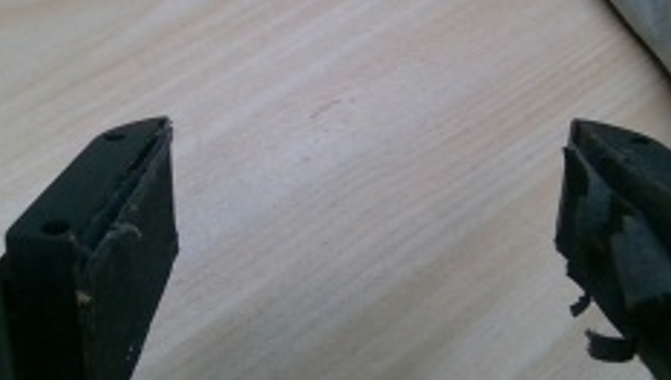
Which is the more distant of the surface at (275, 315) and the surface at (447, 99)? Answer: surface at (447, 99)
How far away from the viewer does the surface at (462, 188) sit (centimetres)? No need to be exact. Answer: 15
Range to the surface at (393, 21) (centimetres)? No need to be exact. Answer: 17
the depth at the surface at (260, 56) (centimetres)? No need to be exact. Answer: 16
